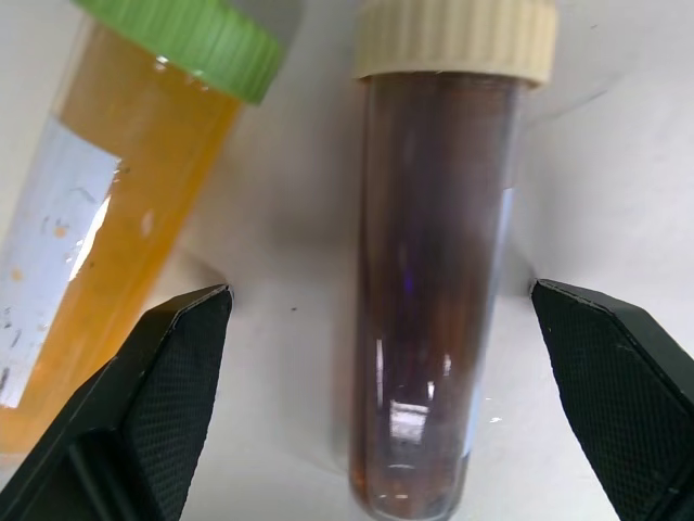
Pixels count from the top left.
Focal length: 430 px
Seen from the camera, the spot at pixel column 395, row 205 lies at a depth of 8 cm.
Seen from the camera, the dark brown-red tube @ column 433, row 293 lies at a depth of 8 cm.
Seen from the camera, the spot at pixel column 312, row 199 lies at a depth of 9 cm.
Seen from the camera, the spot at pixel column 642, row 474 lies at a depth of 6 cm.
